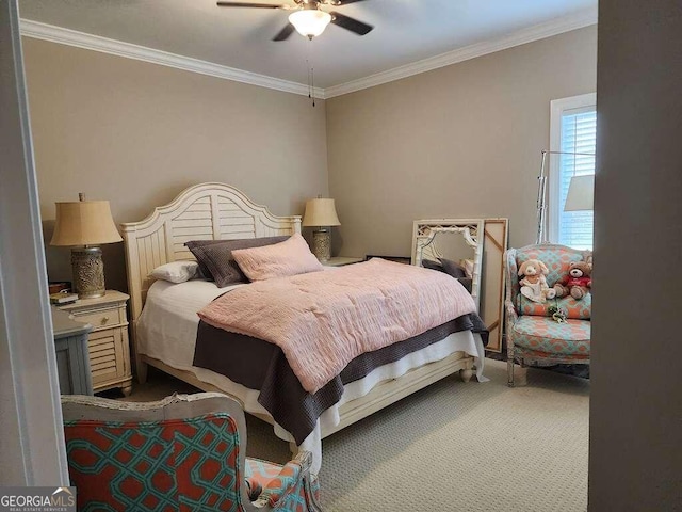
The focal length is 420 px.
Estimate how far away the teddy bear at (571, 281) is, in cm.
307.6
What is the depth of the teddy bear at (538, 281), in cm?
315.2
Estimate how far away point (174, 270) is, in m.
3.21
